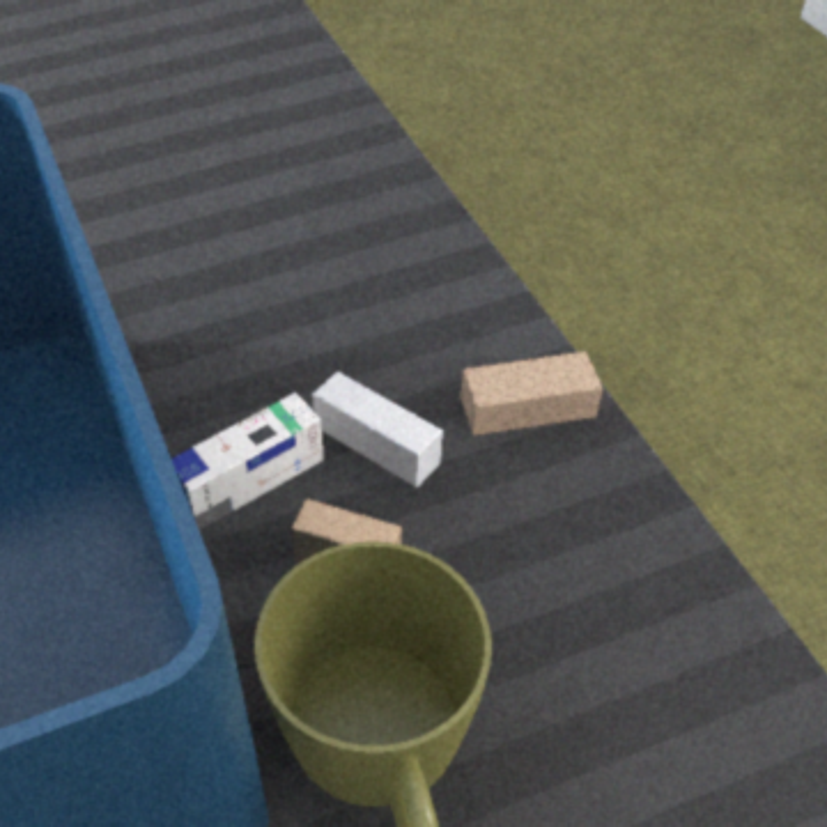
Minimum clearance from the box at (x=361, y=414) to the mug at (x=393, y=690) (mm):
93
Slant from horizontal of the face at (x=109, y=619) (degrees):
0
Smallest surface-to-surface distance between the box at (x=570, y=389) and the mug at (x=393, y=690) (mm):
137
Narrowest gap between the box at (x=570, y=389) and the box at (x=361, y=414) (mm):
27
